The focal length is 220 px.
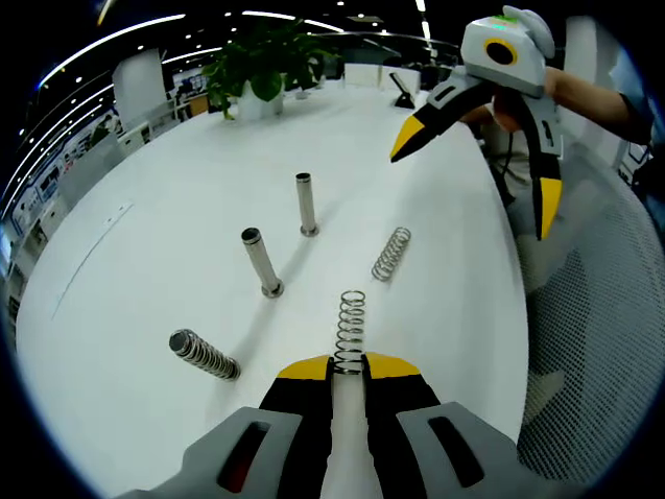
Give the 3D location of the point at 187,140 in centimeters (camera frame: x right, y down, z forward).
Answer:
(-43.0, -32.0, 49.2)

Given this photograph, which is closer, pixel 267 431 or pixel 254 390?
pixel 267 431

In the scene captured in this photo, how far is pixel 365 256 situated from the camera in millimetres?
188

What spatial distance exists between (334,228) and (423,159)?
226 millimetres

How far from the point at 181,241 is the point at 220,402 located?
0.17 metres

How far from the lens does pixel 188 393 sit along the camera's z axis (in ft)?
0.35

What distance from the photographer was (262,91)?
411 millimetres

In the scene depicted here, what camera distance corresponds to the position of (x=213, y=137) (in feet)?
1.50

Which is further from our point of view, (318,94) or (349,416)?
(318,94)

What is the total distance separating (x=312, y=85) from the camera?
0.49m

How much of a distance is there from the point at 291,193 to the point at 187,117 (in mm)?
4111

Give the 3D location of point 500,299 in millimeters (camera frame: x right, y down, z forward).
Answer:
(147, 43, 150)

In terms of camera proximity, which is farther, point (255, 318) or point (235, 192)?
point (235, 192)

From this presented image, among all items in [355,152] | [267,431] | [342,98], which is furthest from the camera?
[342,98]

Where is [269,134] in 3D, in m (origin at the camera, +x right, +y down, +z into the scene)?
(-0.137, -0.247, 0.418)

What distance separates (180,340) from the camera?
78mm

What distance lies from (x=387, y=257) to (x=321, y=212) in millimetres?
90

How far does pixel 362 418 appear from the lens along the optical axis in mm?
103

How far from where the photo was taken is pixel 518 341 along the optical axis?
0.12 meters

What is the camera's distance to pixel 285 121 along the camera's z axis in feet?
1.59

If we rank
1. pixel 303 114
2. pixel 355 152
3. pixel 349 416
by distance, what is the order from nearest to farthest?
pixel 349 416, pixel 355 152, pixel 303 114

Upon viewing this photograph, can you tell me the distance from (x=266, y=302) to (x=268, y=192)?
0.15m

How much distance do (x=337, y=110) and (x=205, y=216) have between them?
517 mm
